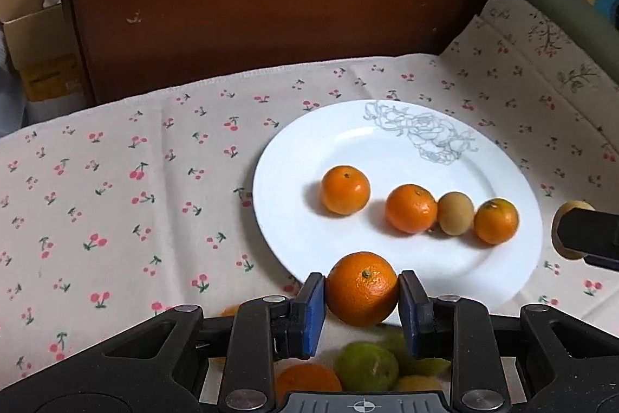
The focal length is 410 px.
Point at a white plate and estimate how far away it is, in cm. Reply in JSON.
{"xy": [398, 143], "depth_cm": 32.5}
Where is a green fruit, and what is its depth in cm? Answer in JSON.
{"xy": [363, 366], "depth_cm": 17.5}
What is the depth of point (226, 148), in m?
0.298
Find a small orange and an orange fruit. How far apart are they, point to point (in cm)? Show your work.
Small orange: pixel (344, 189), depth ~ 25.4 cm
Orange fruit: pixel (363, 283), depth ~ 13.6 cm
Offset across the image ~ 3.3 cm
Depth offset = 25.4 - 13.6 = 11.8 cm
Straight-line distance = sqrt(offset across the image**2 + depth offset**2) = sqrt(3.3**2 + 11.8**2) = 12.3 cm
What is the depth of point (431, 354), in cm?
10.3
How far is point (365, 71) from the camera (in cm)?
39.6
